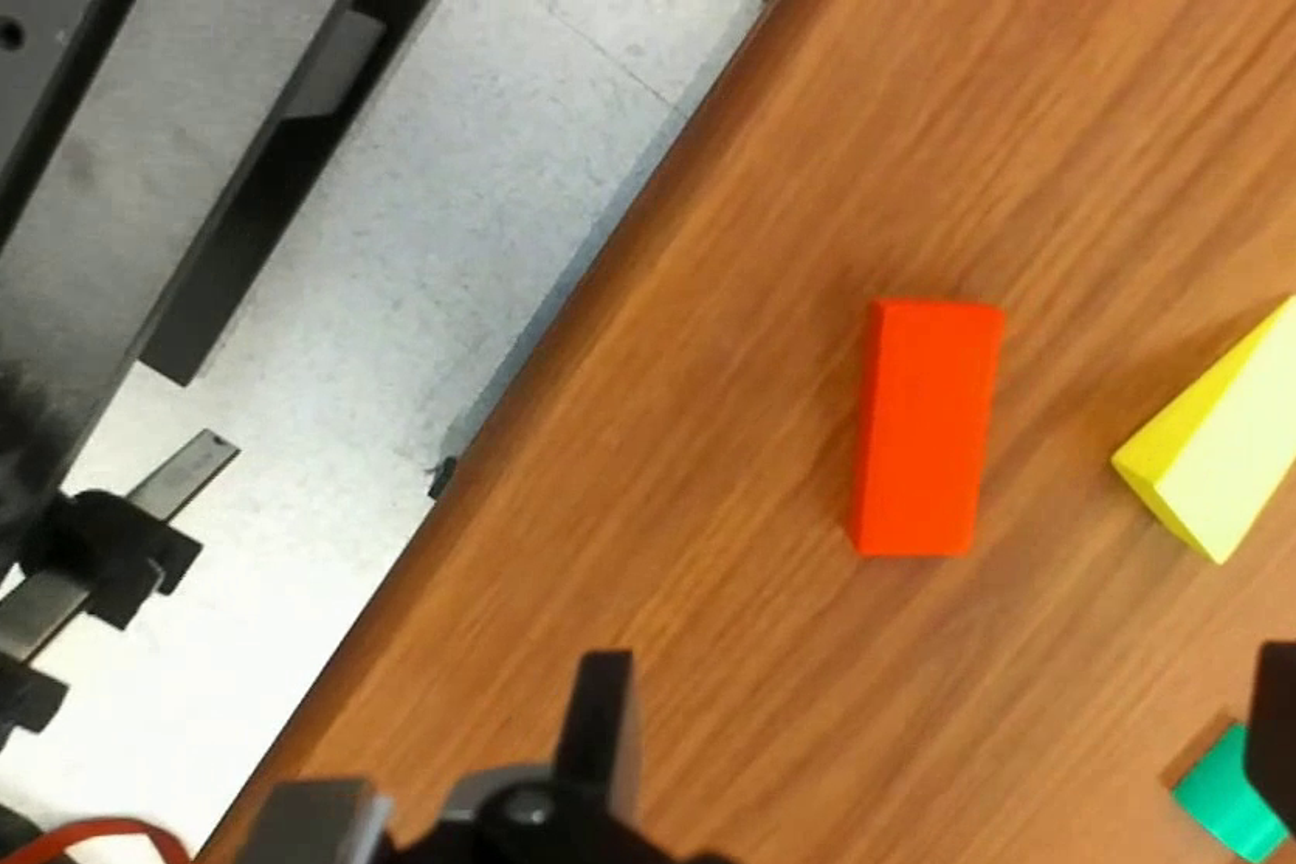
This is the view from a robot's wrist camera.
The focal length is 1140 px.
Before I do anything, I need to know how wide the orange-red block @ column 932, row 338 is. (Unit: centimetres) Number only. 3.0
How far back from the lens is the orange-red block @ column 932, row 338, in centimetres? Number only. 26.5
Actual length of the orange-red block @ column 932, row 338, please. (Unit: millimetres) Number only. 62
